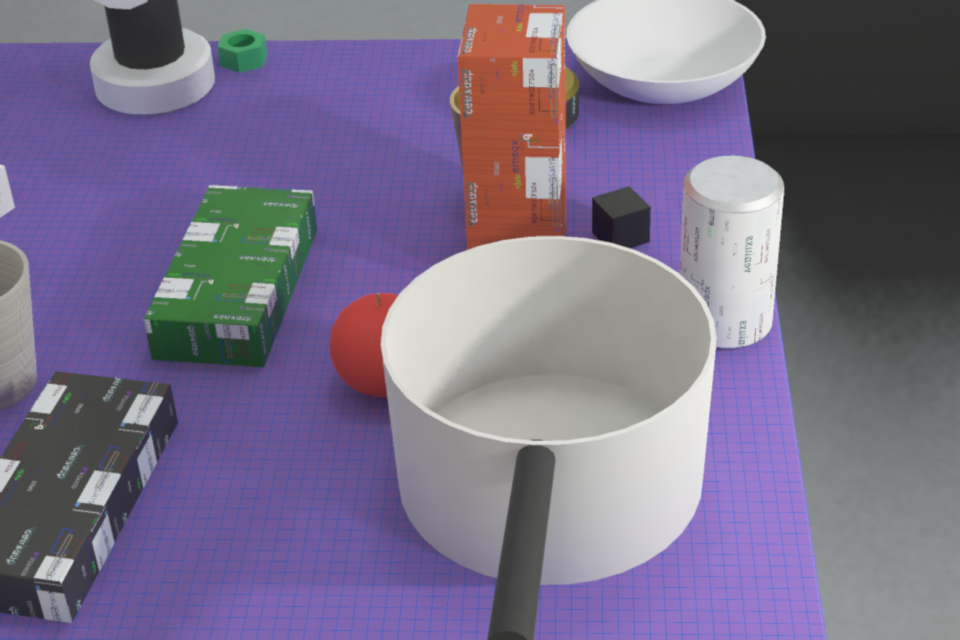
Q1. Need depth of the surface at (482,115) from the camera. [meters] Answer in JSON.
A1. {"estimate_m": 1.2}

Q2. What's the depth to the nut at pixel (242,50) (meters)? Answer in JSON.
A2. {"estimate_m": 1.5}

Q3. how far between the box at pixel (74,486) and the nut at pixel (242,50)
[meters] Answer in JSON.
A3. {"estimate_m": 0.6}

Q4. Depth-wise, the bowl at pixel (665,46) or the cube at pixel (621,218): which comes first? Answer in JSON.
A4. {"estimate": "cube"}

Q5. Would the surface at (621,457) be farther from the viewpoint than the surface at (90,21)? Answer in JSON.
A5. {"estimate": false}

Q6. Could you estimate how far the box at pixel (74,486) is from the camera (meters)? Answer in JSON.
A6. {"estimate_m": 1.0}

